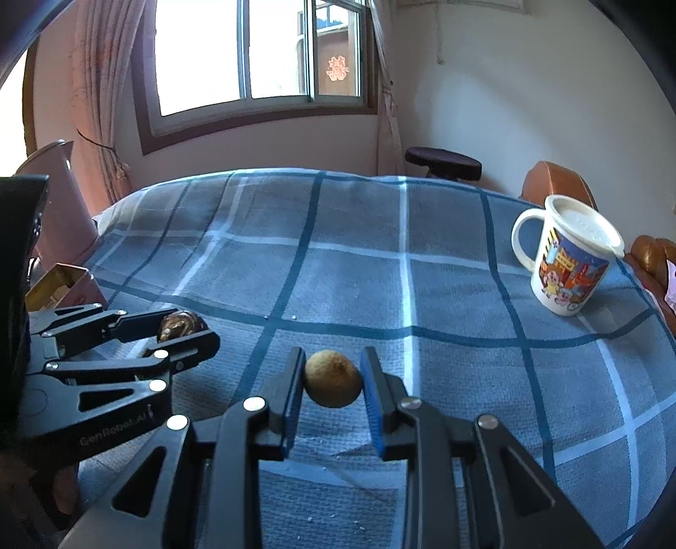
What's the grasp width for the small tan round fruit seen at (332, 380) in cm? 2.6 cm or so.
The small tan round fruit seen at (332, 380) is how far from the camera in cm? 10.1 cm or so.
